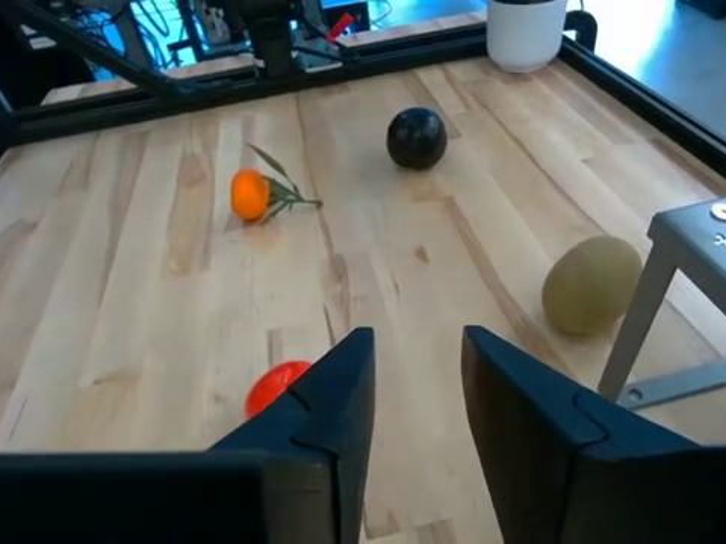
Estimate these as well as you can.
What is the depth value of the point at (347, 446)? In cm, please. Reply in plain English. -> The point at (347, 446) is at a depth of 6.8 centimeters.
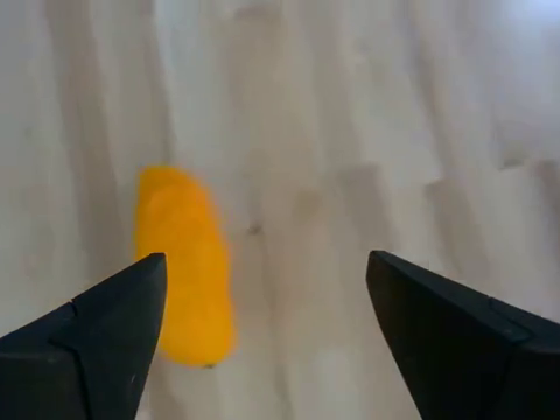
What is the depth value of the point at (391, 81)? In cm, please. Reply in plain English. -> The point at (391, 81) is at a depth of 28.2 centimeters.
